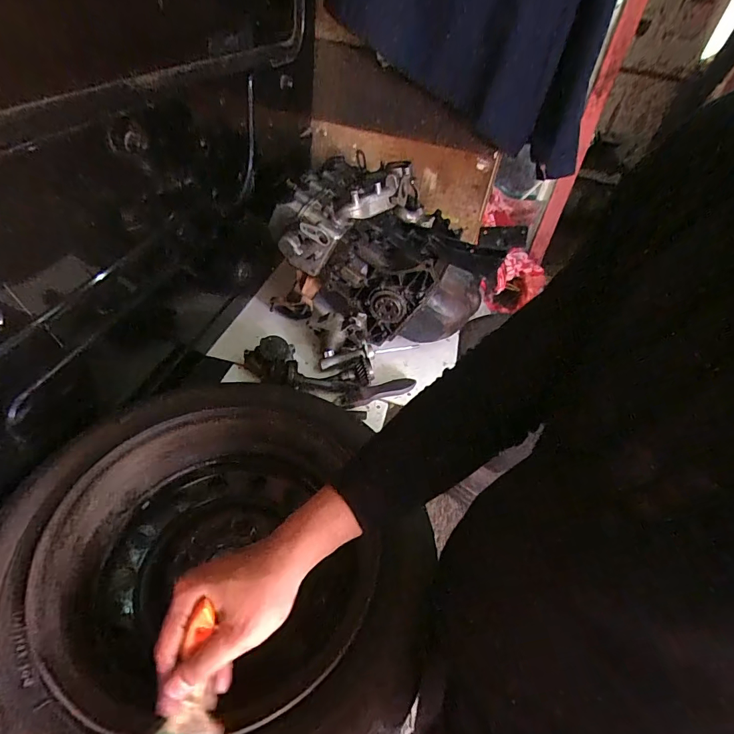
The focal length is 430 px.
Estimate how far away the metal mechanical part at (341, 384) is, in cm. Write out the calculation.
Endpoints: (255, 347), (404, 394)
Actual size ≈ 34.2 cm
Apparent size = √((404 - 255)² + (394 - 347)²) = 156 px
Depth = focal length · actual size / apparent size = 430 · 34.2 / 156 = 94.3 cm
